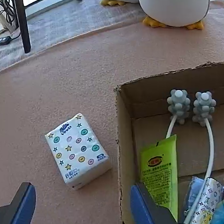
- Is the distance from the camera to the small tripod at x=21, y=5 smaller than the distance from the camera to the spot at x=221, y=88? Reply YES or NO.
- NO
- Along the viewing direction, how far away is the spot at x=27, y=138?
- about 29.5 centimeters
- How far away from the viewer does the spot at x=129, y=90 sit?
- about 22.3 centimeters
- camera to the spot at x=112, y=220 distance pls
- about 20.8 centimeters
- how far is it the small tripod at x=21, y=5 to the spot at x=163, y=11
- about 27.5 centimeters
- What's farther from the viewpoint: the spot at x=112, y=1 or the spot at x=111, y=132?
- the spot at x=112, y=1
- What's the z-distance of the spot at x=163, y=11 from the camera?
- about 31.0 centimeters
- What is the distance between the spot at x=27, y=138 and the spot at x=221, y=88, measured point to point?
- about 26.9 centimeters
